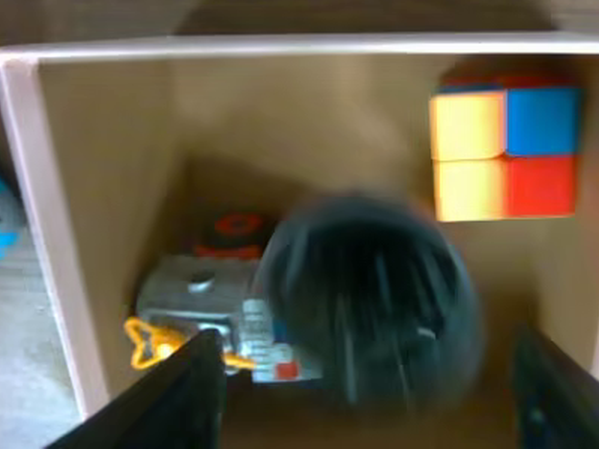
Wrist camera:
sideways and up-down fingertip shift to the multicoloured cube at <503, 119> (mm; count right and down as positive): (54, -16)
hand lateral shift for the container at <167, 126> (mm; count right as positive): -92
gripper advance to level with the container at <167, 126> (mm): 153
